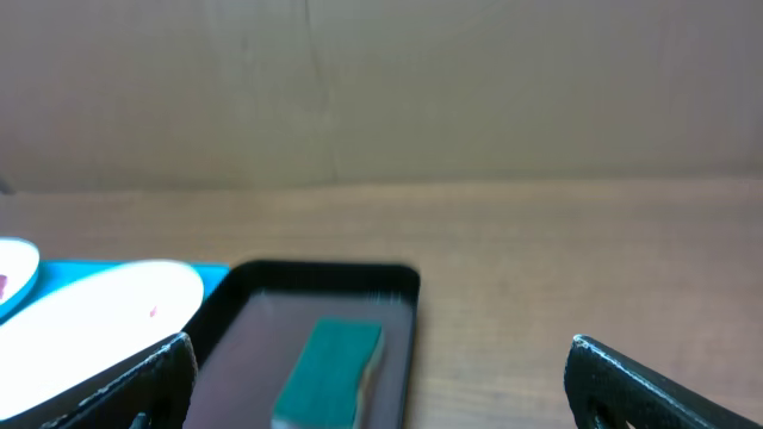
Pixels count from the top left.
Operator: Does the TCP fall short of the dark tray located at (250,325) after 50 cm along its heading? Answer yes or no.
Robot: no
Operator: In 3D, how far are the fingertips from the white plate located at (131,304)?
Robot: Distance from the fingertips to the white plate located at (131,304): 40.4 cm.
Operator: What is the distance between the camera and the sponge located at (318,404)?
Robot: Measured from the camera, the sponge located at (318,404) is 24.9 cm away.
